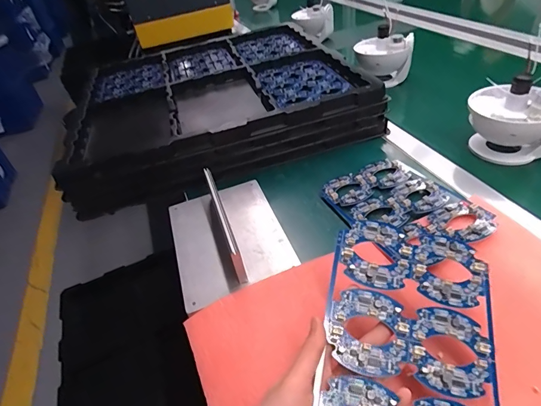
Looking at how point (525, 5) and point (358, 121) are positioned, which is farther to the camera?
point (525, 5)

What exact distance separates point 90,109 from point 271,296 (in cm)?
54.6

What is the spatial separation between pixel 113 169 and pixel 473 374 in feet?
1.629

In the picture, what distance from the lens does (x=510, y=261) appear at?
1.230 feet

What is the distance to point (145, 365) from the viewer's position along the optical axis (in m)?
0.850

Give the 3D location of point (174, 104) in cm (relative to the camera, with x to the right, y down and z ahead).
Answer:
(-17.9, -18.3, 66.4)

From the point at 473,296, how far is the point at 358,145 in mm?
345

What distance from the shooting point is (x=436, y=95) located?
0.825m

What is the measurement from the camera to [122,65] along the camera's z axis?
0.871m

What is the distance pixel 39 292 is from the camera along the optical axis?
1.371m

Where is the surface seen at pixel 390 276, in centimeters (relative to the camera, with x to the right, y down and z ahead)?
(10.8, 6.5, 31.9)

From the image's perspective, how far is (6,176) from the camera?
1.842 metres

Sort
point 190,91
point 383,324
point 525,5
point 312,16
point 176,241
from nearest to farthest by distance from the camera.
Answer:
point 383,324 < point 176,241 < point 190,91 < point 312,16 < point 525,5

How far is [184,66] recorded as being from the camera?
2.764ft

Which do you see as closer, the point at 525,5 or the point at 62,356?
the point at 62,356

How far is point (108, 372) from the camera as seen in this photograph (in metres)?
0.821

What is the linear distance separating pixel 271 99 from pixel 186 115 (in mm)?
168

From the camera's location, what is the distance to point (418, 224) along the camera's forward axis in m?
0.432

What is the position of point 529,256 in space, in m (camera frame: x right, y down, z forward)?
(0.276, 0.057, 0.379)

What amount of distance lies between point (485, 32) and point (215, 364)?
90.4 centimetres

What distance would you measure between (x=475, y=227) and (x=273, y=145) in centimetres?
30.8

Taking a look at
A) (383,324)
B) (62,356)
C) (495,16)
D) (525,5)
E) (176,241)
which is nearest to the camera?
(383,324)

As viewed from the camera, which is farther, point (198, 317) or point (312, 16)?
point (312, 16)
